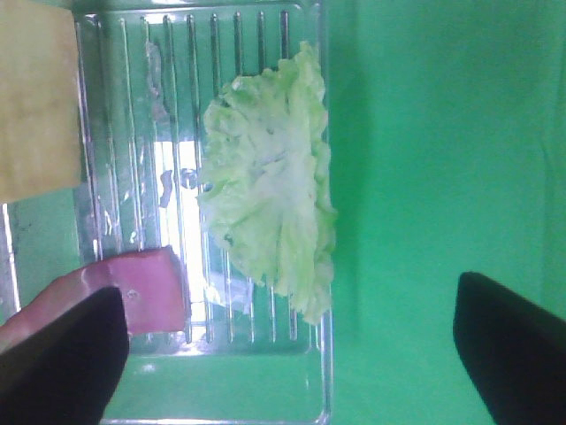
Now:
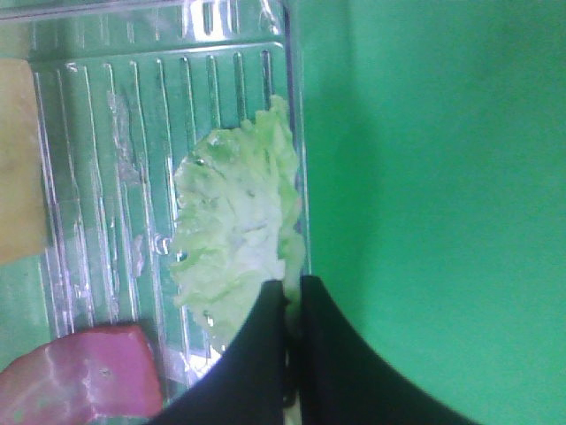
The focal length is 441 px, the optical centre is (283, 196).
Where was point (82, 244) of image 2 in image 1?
[114, 179]
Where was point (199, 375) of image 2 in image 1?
[218, 294]
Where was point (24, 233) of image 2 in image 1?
[64, 164]
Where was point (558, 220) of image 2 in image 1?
[513, 155]
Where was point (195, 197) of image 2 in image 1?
[220, 135]
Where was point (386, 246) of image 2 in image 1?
[380, 178]
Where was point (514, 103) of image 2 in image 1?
[481, 61]
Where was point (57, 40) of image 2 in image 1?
out of view
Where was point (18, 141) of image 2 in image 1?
[62, 80]
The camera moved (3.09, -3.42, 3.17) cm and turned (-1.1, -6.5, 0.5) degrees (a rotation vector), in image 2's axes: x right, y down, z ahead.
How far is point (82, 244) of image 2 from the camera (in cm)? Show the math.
Same point in image 1: (114, 179)
Lens distortion: small
With the camera's turn undone = (114, 179) rotated by (1.1, 6.5, -0.5) degrees = (169, 172)
Shift in x = 169 - 82 = 87 px
Pixels from centre = 169 - 283 = -114 px
Depth = (focal length · move right - pixels from centre · move ahead) / shift = (441 · 3.09 - (-114) · 3.17) / 87 = (1362.69 - (-361.38)) / 87 = 1724.07 / 87 = 19.8 cm
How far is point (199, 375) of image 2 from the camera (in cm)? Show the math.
Same point in image 1: (218, 294)
Lens distortion: small
With the camera's turn undone = (218, 294) rotated by (1.1, 6.5, -0.5) degrees = (269, 285)
Shift in y = 285 - 375 = -90 px
Pixels from centre = 285 - 196 = 89 px
Depth = (focal length · move down - pixels from centre · move ahead) / shift = (441 · (-3.42) - 89 · 3.17) / (-90) = (-1508.22 - 282.13) / (-90) = -1790.35 / (-90) = 19.9 cm
